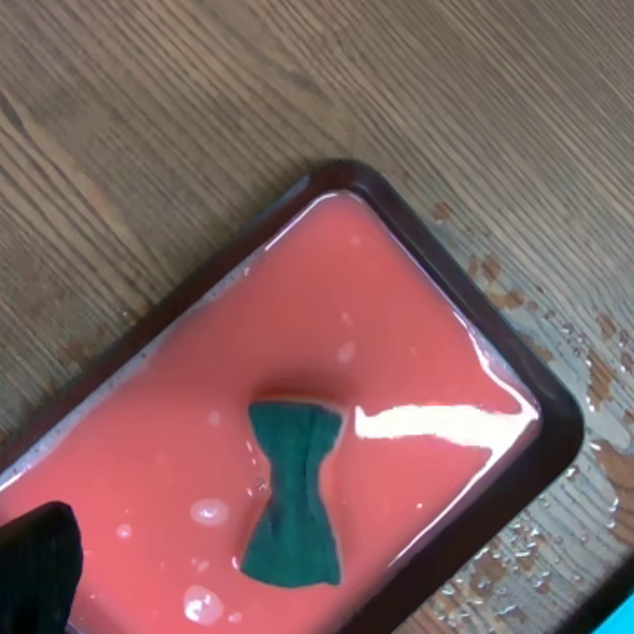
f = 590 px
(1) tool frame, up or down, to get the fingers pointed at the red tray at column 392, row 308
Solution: Down
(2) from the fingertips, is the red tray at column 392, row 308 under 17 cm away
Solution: No
